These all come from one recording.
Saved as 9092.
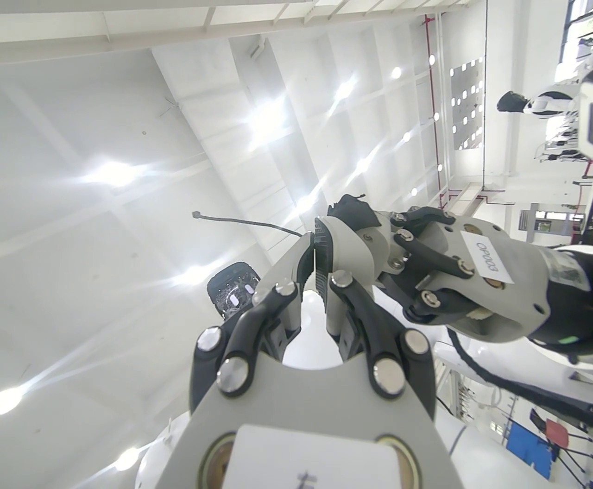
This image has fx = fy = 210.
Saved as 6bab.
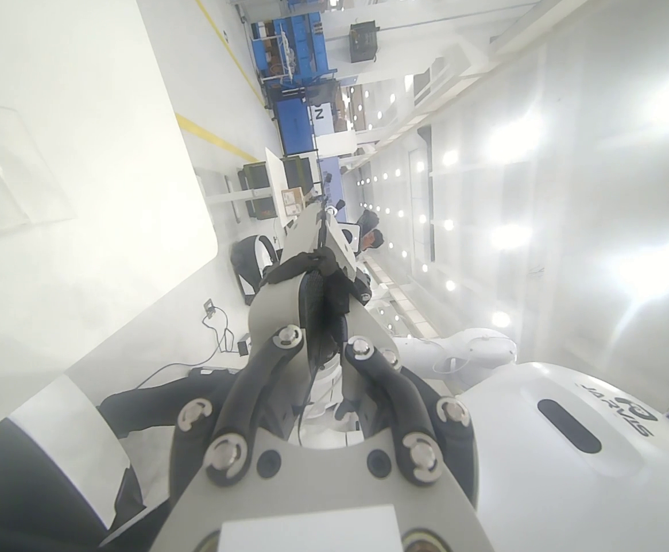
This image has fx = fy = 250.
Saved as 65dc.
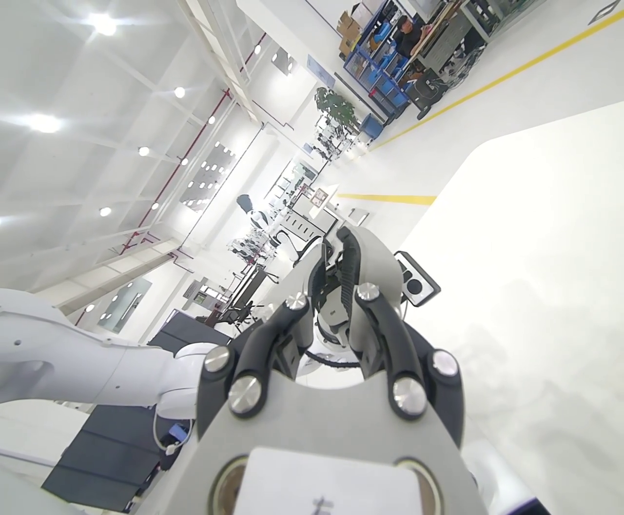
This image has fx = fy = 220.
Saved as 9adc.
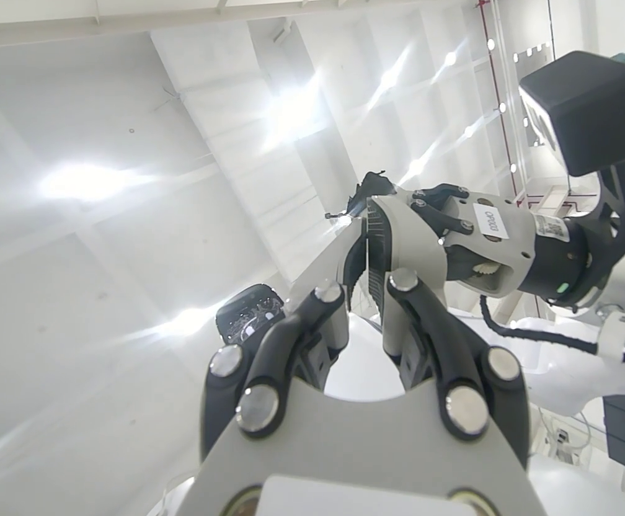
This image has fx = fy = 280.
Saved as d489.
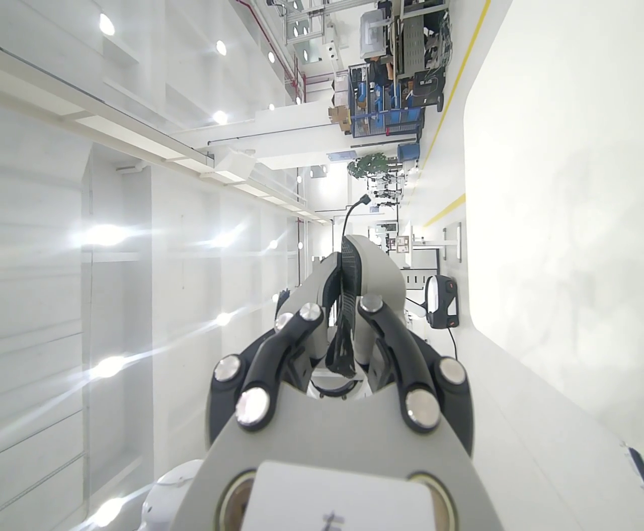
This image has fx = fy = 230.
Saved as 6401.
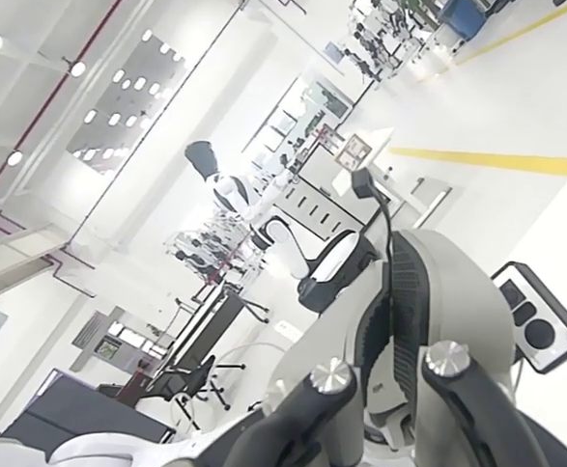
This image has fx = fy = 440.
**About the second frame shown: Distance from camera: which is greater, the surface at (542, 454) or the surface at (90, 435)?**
The more distant is the surface at (90, 435).

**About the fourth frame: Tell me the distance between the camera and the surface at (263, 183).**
I'd estimate 2.95m.

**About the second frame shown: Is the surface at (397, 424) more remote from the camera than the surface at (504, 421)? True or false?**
false

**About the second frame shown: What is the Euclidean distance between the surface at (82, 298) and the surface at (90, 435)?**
Around 0.51m, point to point.

